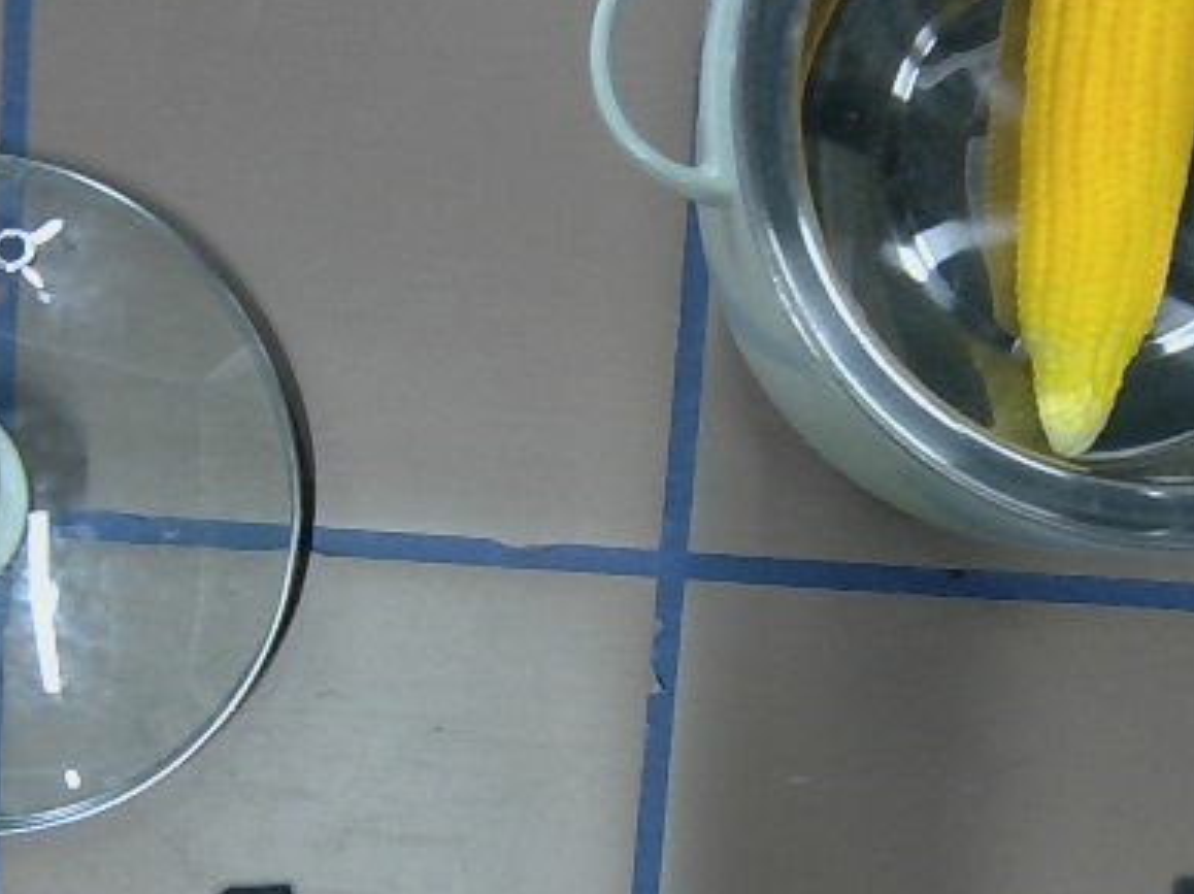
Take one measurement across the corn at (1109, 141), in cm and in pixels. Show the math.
Physical span ≈ 4.7 cm
Edges: (1023, 134), (1193, 148)
Apparent span = √((1193 - 1023)² + (148 - 134)²) = 171 px
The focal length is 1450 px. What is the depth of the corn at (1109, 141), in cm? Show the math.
Depth = focal length × physical span / apparent span = 1450 × 4.7 / 171 = 39.9 cm
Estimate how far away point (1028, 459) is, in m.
0.375
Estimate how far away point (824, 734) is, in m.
0.514
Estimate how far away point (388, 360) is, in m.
0.507
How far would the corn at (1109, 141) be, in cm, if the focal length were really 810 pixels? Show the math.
Depth = focal length × physical span / apparent span = 810 × 4.7 / 171 = 22.3 cm
